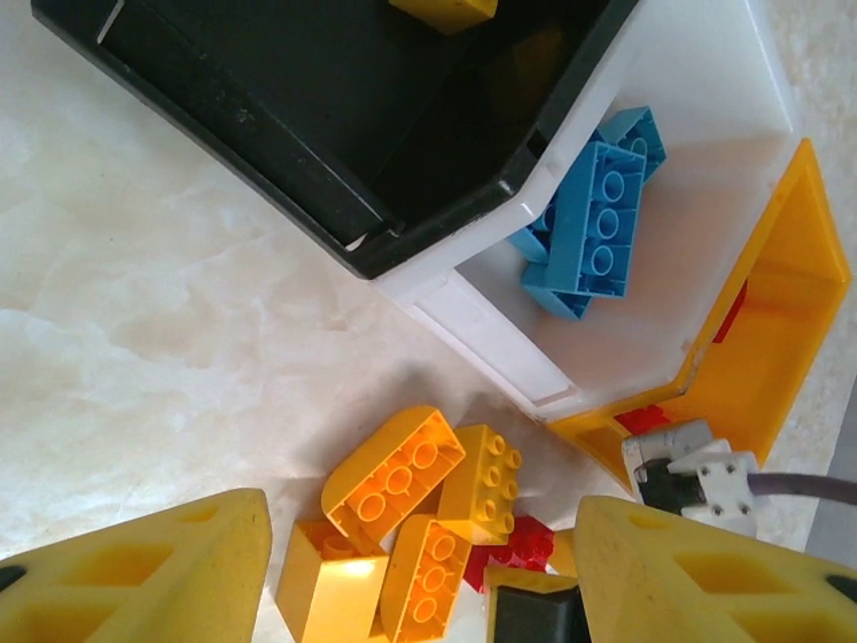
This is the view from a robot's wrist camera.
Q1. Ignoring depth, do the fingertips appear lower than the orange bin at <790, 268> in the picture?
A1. Yes.

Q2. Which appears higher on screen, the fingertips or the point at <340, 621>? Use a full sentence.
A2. In the shot, the fingertips appear higher than the point at <340, 621>.

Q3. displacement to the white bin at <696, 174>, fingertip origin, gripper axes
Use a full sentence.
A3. The TCP reaches the white bin at <696, 174> after a tool-frame translation of 0.138 meters to the right, 0.025 meters up and 0.202 meters forward.

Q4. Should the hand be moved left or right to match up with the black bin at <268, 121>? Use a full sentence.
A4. Relative to my fingers, the black bin at <268, 121> is on my left.

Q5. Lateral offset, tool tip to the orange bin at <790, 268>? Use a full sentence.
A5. To line the gripper up with the orange bin at <790, 268>, it needs to move 0.224 meters to the right.

